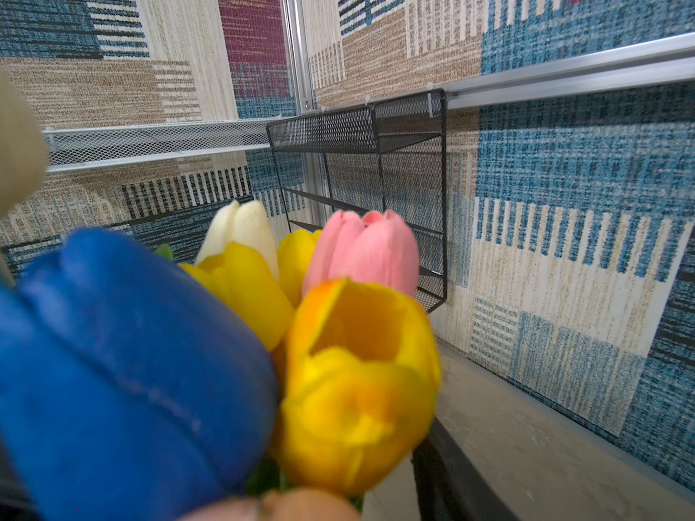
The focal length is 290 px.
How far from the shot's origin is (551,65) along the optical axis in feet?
0.93

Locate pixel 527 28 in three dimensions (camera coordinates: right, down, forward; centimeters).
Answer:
(19.7, -23.9, 32.7)

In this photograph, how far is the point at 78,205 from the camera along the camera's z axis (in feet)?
1.65

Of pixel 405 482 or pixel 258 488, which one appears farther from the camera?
pixel 405 482

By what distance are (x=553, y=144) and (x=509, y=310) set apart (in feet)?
0.72

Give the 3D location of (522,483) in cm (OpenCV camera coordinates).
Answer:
(19.0, 22.7, 33.0)

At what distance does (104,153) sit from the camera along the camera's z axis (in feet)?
1.53

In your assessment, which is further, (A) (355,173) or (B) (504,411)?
(A) (355,173)

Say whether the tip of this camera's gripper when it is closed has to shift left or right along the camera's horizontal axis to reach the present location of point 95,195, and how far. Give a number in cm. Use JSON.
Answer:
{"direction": "left", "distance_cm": 45.3}

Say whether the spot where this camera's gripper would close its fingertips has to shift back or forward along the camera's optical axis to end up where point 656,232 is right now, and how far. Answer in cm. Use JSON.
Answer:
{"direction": "forward", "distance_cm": 20.8}

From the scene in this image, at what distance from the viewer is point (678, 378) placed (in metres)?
0.32

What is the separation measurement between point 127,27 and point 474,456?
80.3cm

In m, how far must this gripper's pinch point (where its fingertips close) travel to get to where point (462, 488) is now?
0.04

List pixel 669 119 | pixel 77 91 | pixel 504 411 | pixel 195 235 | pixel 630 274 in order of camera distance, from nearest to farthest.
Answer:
pixel 669 119, pixel 630 274, pixel 504 411, pixel 77 91, pixel 195 235

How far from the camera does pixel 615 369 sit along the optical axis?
14.29 inches

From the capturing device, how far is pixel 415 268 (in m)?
0.10

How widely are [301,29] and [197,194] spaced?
40.0 cm

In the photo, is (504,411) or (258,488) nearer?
(258,488)

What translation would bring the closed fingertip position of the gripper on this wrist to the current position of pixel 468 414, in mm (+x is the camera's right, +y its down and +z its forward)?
(169, 147, 314)

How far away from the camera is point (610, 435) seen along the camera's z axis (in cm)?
38.5

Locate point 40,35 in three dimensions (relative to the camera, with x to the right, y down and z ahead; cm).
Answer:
(-47.0, -32.3, 42.6)

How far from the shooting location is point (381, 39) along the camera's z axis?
477mm

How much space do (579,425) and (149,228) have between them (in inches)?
30.42

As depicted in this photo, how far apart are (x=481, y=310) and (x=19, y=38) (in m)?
0.81

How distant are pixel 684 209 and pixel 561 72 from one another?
0.540 ft

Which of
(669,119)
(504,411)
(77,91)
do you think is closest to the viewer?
(669,119)

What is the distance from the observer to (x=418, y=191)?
0.50m
